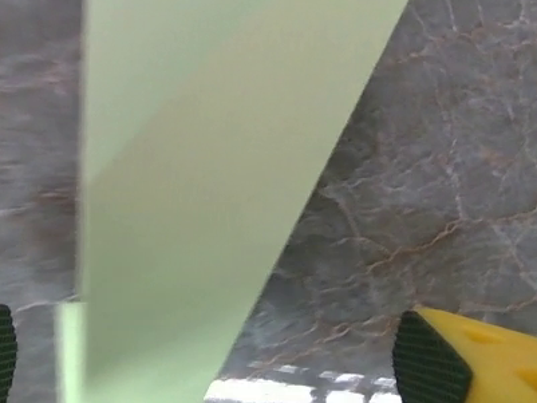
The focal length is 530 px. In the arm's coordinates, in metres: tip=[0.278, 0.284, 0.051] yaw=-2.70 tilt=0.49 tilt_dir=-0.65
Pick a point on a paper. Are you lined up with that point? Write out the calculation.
Paper: pixel (247, 0)
Where the gripper would land: (236, 279)
Gap right in the picture ≈ 0.001 m
Gap up in the picture ≈ 0.066 m
Picture right, in the arm's axes = (cos(yaw), sin(yaw)) = (cos(-2.70), sin(-2.70)) = (-0.904, -0.427)
Picture up, in the arm's axes = (-sin(yaw), cos(yaw)) = (0.427, -0.904)
Move = gap right * picture right + gap up * picture up = 0.001 * (-0.904, -0.427) + 0.066 * (0.427, -0.904) = (0.027, -0.060) m
New position = tip + move = (0.278, 0.284) + (0.027, -0.060) = (0.305, 0.224) m
Length of the move = sqrt(0.027^2 + (-0.060)^2) = 0.066 m
Lined up (within 0.02 m)? 0.066 >= 0.02, so no
